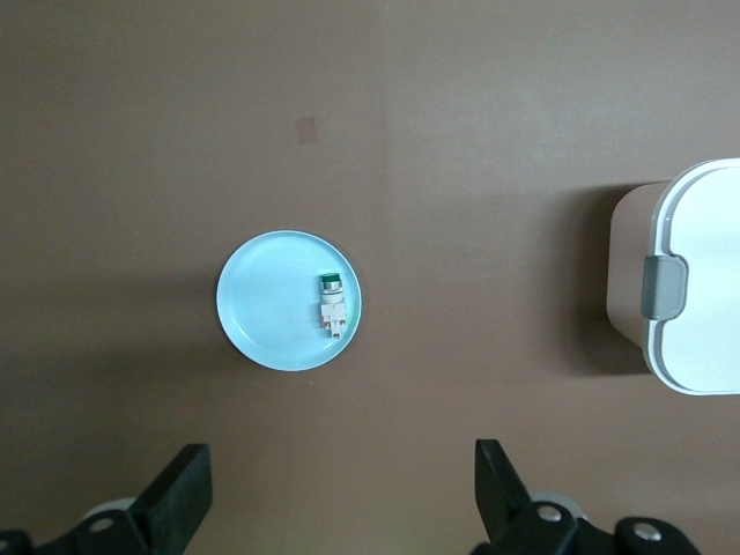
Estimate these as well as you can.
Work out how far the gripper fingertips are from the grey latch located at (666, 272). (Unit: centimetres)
40.5 centimetres.

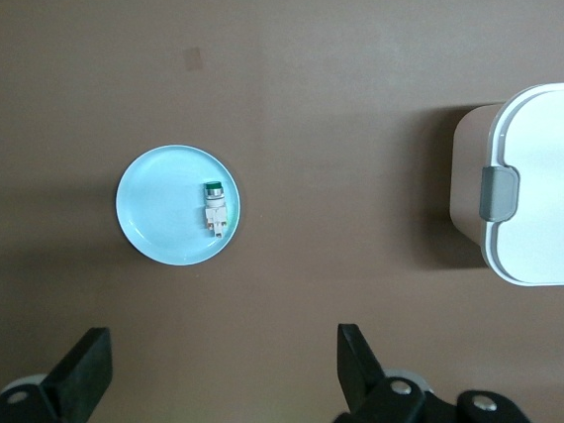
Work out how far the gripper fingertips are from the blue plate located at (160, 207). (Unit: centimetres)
43.9 centimetres.

